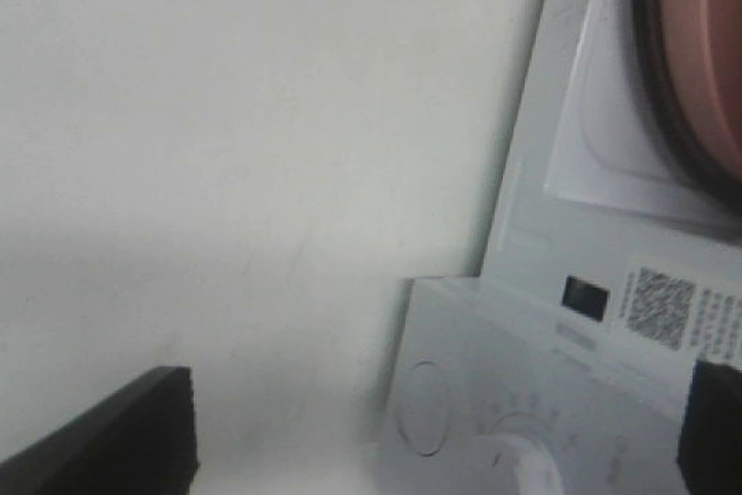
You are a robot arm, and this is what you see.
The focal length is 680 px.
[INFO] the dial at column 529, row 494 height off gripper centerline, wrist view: down by 7 cm
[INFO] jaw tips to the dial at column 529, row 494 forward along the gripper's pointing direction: 6 cm
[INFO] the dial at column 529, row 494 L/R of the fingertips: right
